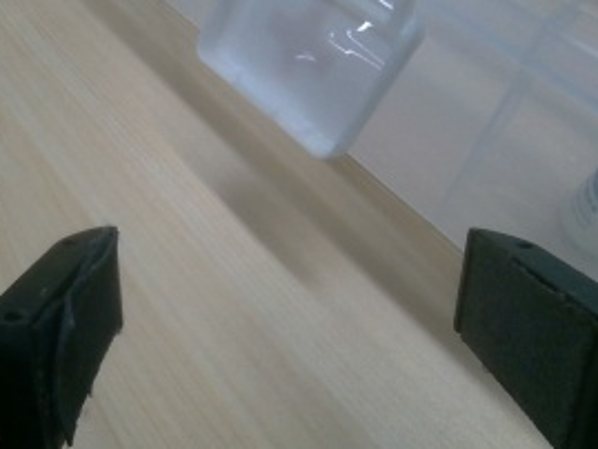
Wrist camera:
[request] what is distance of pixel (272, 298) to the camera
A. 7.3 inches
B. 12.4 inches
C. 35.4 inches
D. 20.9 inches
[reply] A. 7.3 inches
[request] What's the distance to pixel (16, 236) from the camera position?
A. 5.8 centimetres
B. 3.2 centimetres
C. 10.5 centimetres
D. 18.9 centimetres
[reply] D. 18.9 centimetres
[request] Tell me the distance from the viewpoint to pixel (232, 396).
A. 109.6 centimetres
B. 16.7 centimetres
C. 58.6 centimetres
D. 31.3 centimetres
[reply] B. 16.7 centimetres
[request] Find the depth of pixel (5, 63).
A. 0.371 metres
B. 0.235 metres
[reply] B. 0.235 metres
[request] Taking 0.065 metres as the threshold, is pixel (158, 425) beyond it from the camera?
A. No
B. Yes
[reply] B. Yes
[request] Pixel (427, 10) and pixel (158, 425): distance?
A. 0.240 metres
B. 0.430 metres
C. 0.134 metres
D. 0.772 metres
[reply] A. 0.240 metres
